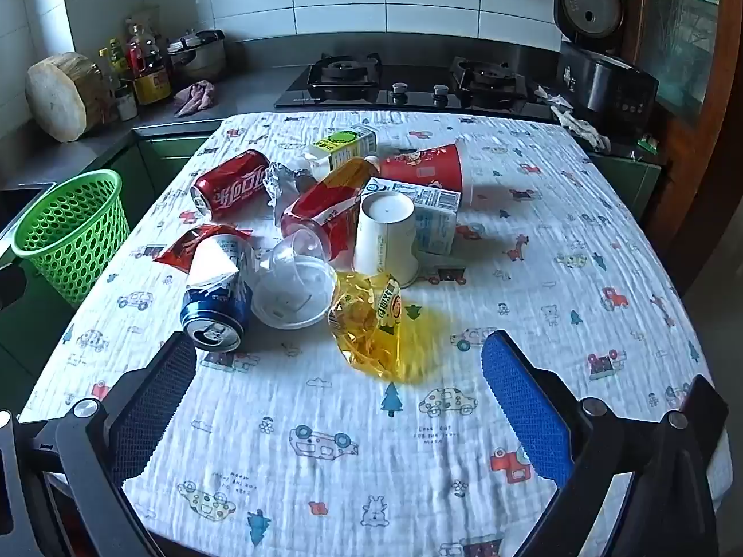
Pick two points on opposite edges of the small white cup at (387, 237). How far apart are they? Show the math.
Real span ≈ 5.5 cm
Endpoints: (357, 234), (413, 241)
Span in the image = √((413 − 357)² + (241 − 234)²) = 56 px
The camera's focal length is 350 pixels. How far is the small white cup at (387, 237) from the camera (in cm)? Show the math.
Distance = focal length × real span ÷ span in the image = 350 × 5.5 ÷ 56 = 34.4 cm
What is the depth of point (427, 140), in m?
0.618
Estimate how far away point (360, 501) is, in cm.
20.6
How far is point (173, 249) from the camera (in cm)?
39.3
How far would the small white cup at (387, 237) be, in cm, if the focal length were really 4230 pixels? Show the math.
Distance = focal length × real span ÷ span in the image = 4230 × 5.5 ÷ 56 = 415.4 cm
